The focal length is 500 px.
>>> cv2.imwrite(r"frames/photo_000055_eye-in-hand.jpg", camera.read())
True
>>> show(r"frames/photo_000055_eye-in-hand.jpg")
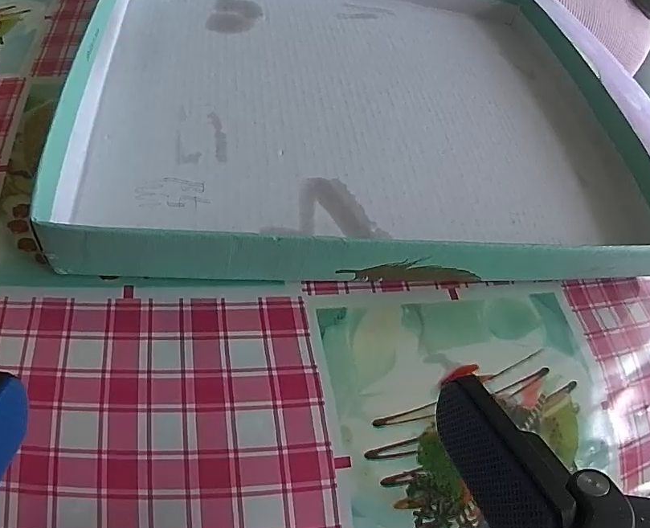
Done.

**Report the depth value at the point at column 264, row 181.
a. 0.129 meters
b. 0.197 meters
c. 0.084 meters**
b.

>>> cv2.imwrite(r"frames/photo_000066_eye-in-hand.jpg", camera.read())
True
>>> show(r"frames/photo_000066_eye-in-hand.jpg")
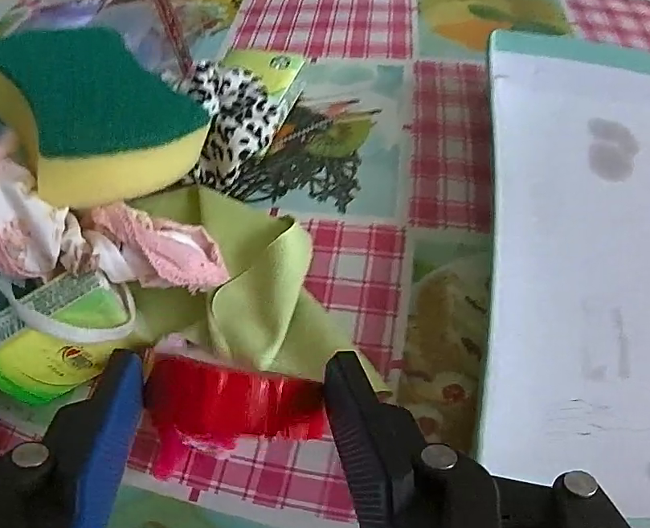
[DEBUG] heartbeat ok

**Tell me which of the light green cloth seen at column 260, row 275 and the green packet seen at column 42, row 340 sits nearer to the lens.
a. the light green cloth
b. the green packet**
b.

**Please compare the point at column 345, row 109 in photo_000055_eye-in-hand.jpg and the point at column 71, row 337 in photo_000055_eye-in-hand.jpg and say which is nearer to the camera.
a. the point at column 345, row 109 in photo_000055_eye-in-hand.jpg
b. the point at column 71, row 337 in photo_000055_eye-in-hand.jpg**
b.

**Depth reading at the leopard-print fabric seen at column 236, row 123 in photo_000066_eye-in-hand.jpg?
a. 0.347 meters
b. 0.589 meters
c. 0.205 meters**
c.

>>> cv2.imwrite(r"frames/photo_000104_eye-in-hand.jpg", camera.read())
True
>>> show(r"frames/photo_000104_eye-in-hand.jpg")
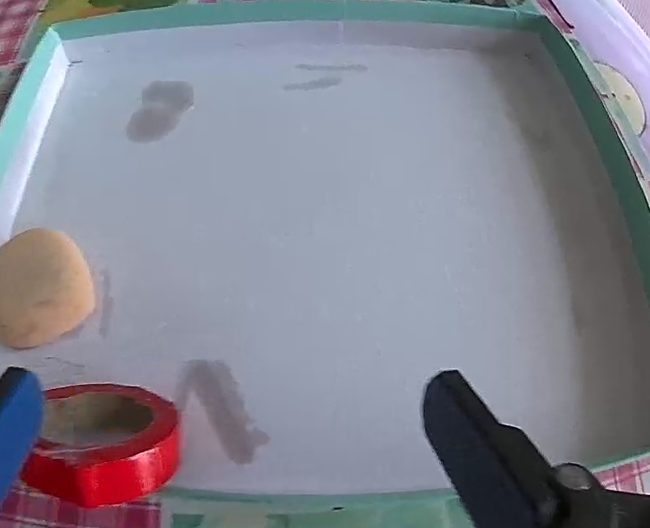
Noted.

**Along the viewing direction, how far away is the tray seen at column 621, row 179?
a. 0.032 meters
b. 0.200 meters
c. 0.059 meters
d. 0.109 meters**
b.

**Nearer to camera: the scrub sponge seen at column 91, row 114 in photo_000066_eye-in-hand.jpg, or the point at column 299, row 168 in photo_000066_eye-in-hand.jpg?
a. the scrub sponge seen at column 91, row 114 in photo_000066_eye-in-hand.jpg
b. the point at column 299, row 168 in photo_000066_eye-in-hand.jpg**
a.

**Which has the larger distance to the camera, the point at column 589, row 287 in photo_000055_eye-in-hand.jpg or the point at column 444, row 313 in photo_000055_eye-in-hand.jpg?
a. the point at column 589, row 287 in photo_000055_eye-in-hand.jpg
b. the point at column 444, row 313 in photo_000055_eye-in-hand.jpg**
a.

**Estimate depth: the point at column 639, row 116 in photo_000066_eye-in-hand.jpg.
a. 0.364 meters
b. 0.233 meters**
b.

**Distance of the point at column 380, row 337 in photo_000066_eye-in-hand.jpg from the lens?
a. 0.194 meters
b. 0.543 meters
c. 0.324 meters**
a.

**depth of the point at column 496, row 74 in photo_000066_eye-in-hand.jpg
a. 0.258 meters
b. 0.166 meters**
a.

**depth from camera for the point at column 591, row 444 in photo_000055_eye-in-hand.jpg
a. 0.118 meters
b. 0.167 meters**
b.

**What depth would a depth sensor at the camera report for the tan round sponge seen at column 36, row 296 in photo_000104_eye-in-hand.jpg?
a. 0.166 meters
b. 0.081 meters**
a.

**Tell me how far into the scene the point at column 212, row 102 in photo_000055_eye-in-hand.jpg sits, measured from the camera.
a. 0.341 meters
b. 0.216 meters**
b.

